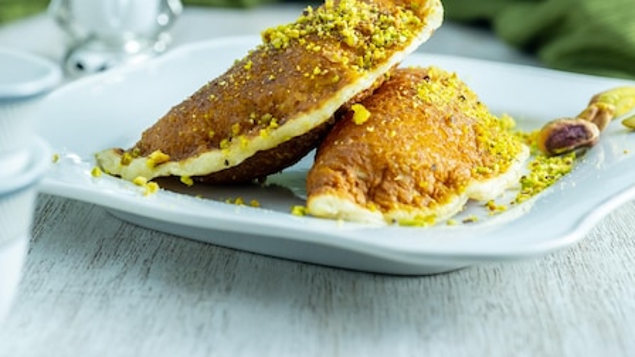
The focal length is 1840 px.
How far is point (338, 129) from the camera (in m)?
0.49
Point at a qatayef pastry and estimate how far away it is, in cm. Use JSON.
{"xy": [289, 82], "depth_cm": 48.6}
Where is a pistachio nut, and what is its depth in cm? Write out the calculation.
Position in the image: (567, 135)
Endpoints: (536, 140), (600, 129)
Size in the image = √((600 − 536)² + (140 − 129)²) = 65 px
Actual size ≈ 1.9 cm
Distance from the camera = focal length × actual size / size in the image = 1840 × 1.9 / 65 = 53.8 cm
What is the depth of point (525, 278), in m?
0.46
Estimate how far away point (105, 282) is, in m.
0.45
